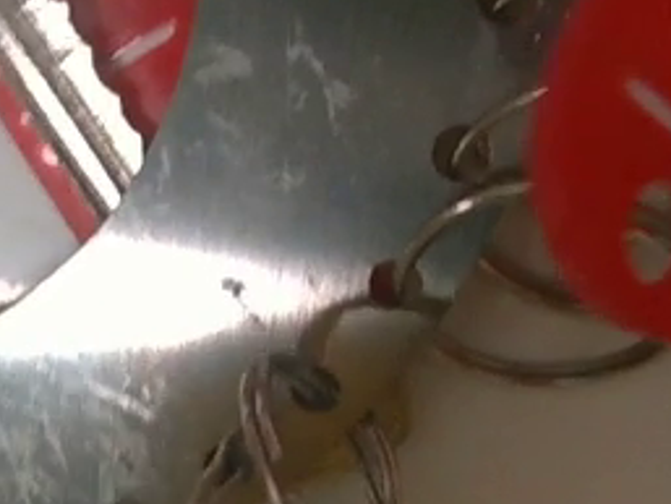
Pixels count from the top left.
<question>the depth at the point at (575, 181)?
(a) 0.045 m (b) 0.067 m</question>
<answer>b</answer>
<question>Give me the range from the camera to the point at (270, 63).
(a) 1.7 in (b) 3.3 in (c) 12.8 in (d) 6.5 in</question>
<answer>b</answer>
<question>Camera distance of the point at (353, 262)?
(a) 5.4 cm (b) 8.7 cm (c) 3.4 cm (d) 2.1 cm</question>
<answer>b</answer>
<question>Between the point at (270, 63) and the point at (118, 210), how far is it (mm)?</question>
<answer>19 mm</answer>
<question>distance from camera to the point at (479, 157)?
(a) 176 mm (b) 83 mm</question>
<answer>b</answer>
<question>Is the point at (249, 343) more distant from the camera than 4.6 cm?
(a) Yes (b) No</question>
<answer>a</answer>
